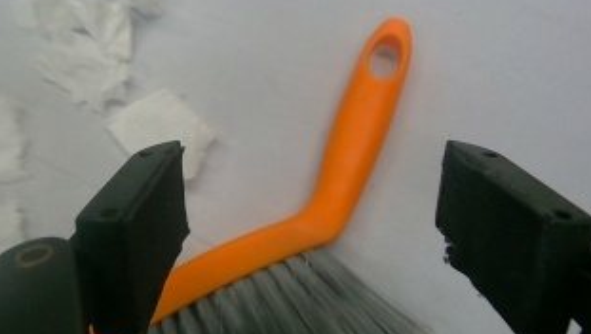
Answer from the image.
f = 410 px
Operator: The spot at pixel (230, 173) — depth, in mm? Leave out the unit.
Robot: 198
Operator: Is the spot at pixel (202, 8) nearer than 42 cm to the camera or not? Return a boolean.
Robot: true
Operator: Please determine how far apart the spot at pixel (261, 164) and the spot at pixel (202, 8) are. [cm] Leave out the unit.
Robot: 10
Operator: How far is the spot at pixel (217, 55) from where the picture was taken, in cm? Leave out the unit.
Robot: 21
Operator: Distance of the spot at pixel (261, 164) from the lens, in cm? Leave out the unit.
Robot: 20
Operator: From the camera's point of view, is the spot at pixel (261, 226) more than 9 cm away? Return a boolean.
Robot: true
